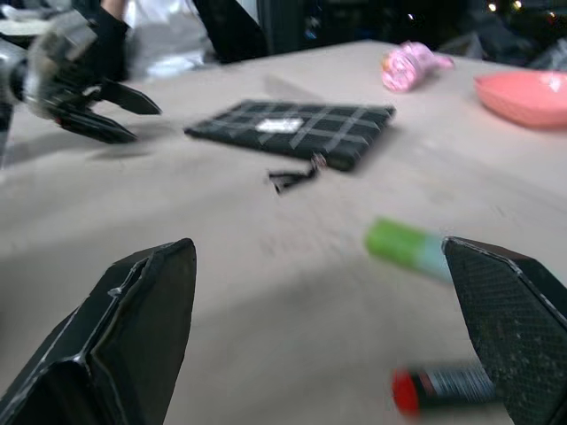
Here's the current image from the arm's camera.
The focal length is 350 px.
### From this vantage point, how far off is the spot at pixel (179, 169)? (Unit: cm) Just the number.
35.1

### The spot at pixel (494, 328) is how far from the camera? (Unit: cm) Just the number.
7.7

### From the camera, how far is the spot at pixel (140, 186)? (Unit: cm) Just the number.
32.5

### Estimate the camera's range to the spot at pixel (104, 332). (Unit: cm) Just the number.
5.8

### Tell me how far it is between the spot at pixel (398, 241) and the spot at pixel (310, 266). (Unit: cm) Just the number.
5.7

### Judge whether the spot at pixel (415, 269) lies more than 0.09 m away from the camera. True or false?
true

